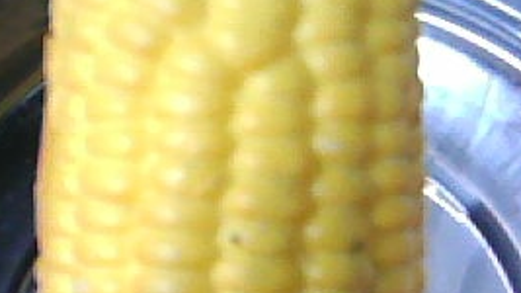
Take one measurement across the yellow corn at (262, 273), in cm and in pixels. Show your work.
True span ~ 3.9 cm
Endpoints: (37, 269), (422, 277)
Span in pixels = sqrt((422 - 37)**2 + (277 - 269)**2) = 385 px
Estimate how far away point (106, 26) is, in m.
0.090
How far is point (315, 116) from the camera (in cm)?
8.7
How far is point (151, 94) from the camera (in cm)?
8.8
